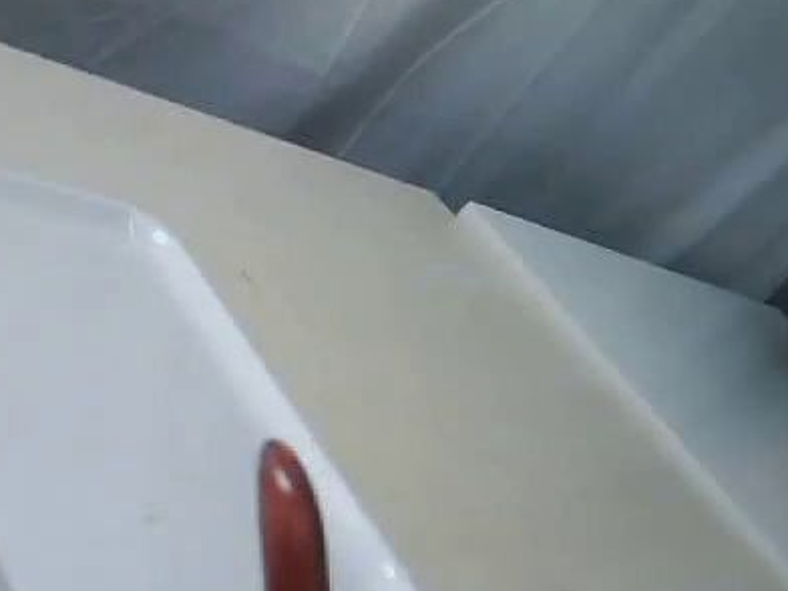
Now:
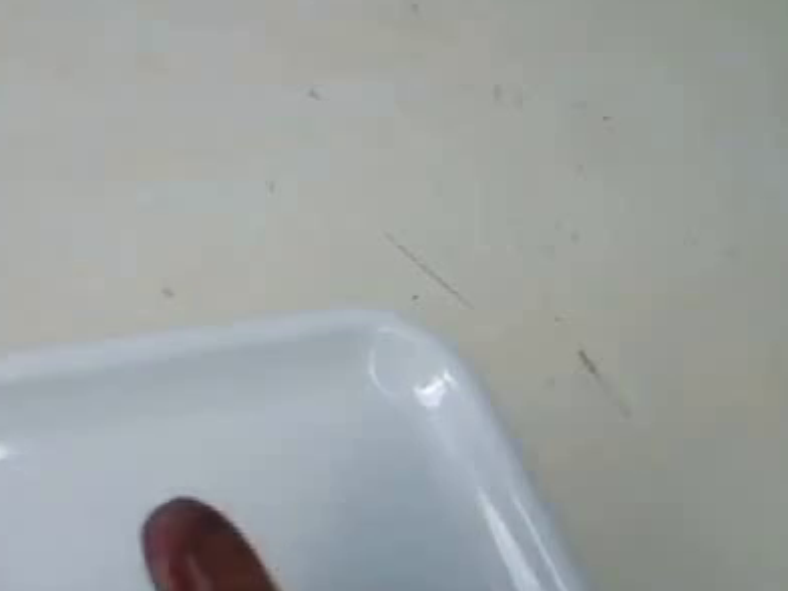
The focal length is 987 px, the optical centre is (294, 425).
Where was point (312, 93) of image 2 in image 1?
[92, 136]
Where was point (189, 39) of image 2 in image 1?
[26, 97]
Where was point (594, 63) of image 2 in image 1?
[245, 175]
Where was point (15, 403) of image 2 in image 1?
out of view
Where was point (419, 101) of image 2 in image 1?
[149, 157]
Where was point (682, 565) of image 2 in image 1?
[292, 357]
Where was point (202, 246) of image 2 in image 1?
[39, 169]
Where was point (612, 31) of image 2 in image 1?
[255, 167]
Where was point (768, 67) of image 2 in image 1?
[347, 209]
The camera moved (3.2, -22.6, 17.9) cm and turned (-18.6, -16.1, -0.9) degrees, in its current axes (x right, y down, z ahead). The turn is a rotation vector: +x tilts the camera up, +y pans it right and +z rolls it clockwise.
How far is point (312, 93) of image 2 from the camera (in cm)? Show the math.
In image 1: (92, 136)
Lens distortion: small
Corrected for the turn = (92, 136) rotated by (18.6, 16.1, 0.9) degrees = (373, -257)
Shift in y = -257 - 93 = -350 px
Pixels from centre = -257 - 425 = -682 px
Depth = (focal length * move down - pixels from centre * move ahead) / shift = (987 * (-22.6) - (-682) * 17.9) / (-350) = (-22306.2 - (-12207.8)) / (-350) = -10098.4 / (-350) = 28.9 cm
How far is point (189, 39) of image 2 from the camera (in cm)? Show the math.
In image 1: (26, 97)
Lens distortion: small
Corrected for the turn = (26, 97) rotated by (18.6, 16.1, 0.9) degrees = (299, -300)
Shift in y = -300 - 39 = -339 px
Pixels from centre = -300 - 425 = -725 px
Depth = (focal length * move down - pixels from centre * move ahead) / shift = (987 * (-22.6) - (-725) * 17.9) / (-339) = (-22306.2 - (-12977.5)) / (-339) = -9328.7 / (-339) = 27.5 cm
